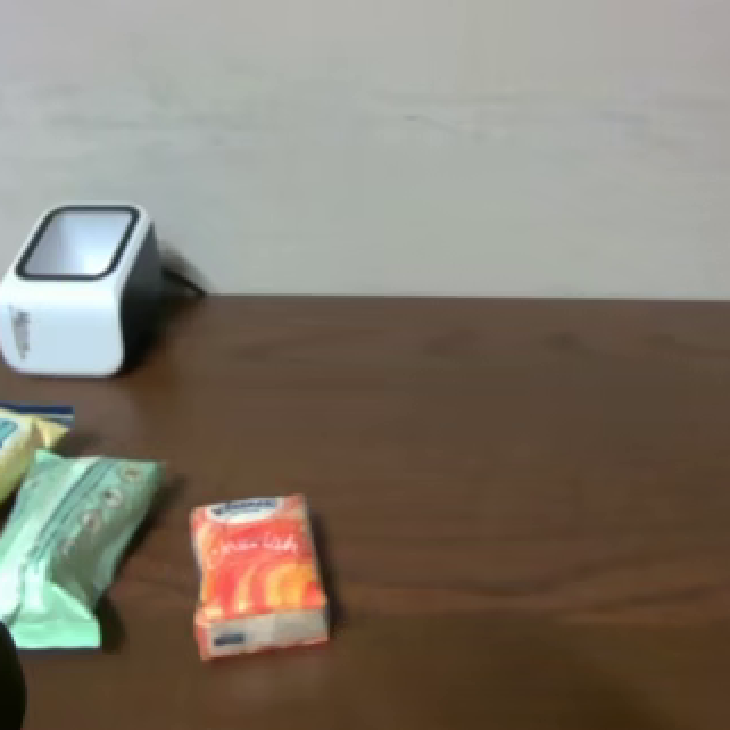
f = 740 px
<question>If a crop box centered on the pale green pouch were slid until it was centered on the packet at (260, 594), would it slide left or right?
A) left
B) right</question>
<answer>B)</answer>
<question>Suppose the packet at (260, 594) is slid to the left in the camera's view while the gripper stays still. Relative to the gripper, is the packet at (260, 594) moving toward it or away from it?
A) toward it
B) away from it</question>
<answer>B)</answer>
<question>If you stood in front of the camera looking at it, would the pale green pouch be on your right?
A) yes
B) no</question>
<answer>A)</answer>
